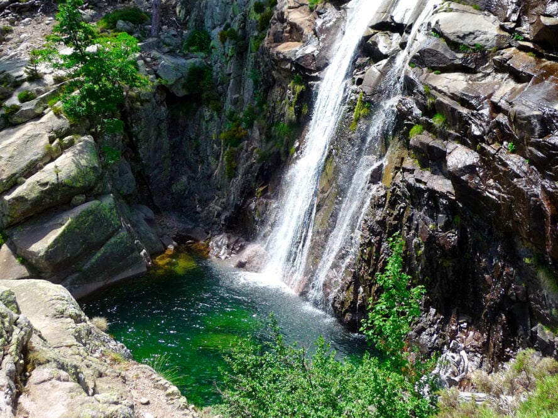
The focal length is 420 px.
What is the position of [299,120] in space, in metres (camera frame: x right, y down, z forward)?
(1.25, -5.41, 26.02)

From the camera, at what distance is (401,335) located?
9.77 m

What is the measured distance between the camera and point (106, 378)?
33.4 ft

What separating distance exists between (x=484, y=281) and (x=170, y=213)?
23918 mm

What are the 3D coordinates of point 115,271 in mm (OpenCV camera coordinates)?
(-9320, 3573, 24281)

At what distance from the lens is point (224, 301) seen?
21.5 m

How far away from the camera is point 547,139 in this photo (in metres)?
11.9

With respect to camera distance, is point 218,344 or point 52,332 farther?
point 218,344

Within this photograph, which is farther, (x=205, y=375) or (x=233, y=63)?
(x=233, y=63)

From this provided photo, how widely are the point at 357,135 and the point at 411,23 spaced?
5559 mm

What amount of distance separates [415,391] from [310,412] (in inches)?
105

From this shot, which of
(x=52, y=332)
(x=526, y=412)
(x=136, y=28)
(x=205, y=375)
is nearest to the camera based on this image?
(x=526, y=412)

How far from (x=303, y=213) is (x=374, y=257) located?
681 cm

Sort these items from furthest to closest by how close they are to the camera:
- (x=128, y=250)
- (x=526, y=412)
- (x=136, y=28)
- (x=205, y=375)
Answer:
1. (x=136, y=28)
2. (x=128, y=250)
3. (x=205, y=375)
4. (x=526, y=412)

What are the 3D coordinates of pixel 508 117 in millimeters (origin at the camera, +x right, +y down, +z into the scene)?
(7164, -2860, 13289)

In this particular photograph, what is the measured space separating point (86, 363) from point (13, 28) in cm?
3409

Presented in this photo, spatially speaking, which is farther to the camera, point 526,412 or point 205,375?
point 205,375

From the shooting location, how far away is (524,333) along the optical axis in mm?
13086

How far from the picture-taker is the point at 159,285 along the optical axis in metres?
23.8

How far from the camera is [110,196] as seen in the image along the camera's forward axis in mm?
24641

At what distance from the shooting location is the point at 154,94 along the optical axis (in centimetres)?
3144

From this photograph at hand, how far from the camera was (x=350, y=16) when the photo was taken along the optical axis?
81.8 ft

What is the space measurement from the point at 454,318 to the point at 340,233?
6.85 metres
